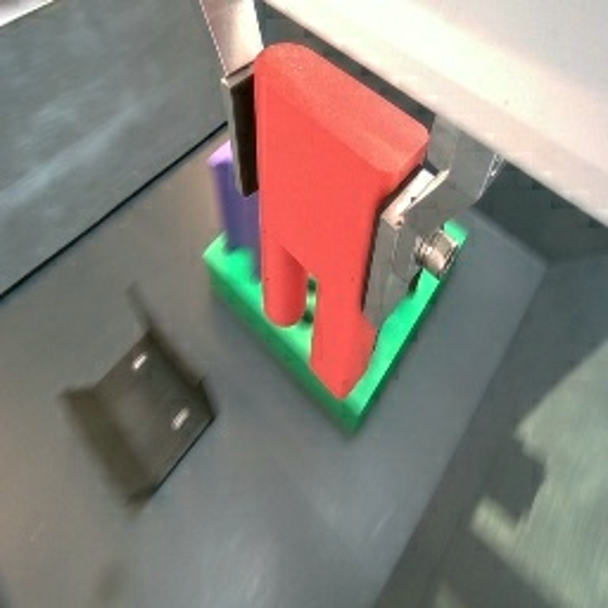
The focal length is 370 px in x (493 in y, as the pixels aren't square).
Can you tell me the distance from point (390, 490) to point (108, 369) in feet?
1.088

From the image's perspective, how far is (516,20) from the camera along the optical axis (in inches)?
2.42

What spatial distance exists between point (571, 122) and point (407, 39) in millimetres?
33

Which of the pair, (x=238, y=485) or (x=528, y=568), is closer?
(x=528, y=568)

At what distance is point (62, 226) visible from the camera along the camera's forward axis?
499 mm

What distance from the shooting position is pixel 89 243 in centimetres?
51.1

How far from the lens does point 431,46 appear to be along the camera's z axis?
74mm

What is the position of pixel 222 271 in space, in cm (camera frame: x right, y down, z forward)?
(-8.7, -2.8, 43.1)

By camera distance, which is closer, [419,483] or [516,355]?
[419,483]

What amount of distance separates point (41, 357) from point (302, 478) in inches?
12.83

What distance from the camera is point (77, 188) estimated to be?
0.507 metres

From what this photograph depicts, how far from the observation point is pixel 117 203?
0.533 meters

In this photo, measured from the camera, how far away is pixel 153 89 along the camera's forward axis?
1.832ft

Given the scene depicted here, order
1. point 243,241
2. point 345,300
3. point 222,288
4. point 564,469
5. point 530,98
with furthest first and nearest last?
point 222,288 → point 243,241 → point 564,469 → point 345,300 → point 530,98

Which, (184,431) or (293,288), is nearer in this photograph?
(293,288)

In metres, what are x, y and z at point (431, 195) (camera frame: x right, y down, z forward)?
(0.035, -0.021, 0.098)

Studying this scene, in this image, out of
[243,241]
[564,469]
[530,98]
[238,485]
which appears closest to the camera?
[530,98]

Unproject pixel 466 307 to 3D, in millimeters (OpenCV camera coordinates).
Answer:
(216, 3, 470)

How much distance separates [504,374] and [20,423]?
1.770 ft

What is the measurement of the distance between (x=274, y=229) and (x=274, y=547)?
0.276 meters

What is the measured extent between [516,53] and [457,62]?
0.011m

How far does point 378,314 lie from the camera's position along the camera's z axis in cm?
13.4

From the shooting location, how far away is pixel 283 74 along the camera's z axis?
0.399 ft
